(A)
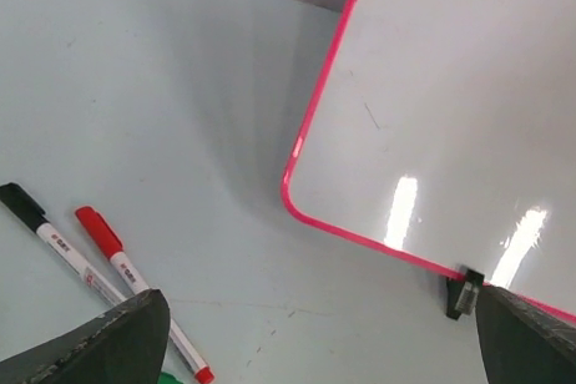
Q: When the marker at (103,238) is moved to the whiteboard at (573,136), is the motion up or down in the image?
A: up
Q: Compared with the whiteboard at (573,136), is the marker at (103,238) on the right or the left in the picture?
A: left
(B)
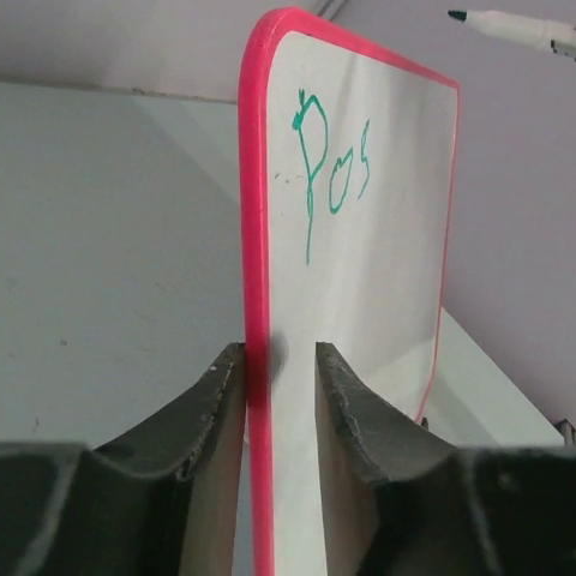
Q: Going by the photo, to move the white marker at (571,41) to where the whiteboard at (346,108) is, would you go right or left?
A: left
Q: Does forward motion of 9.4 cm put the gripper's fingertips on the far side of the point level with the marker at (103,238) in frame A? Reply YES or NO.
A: NO
